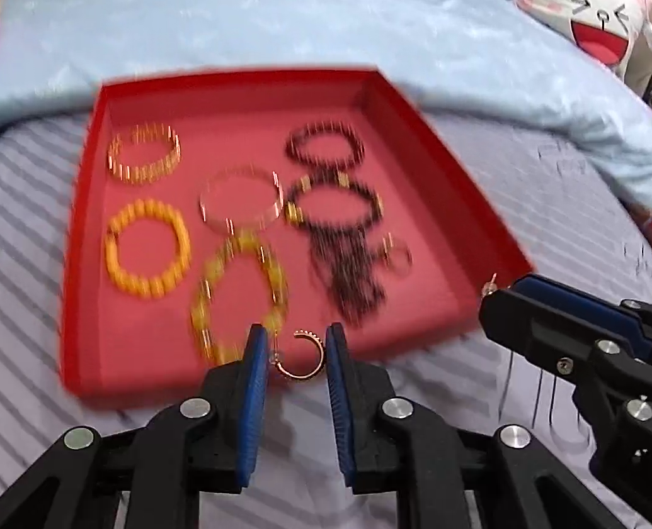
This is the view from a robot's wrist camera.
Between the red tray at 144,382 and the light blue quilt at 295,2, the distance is 0.50m.
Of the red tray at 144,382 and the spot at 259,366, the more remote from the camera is the red tray at 144,382.
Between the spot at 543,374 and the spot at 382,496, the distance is 0.13m.
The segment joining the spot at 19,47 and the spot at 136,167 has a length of 0.25m.
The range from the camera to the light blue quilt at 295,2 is 0.43m.
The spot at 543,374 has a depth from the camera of 0.22m.
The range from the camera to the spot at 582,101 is 0.44m.
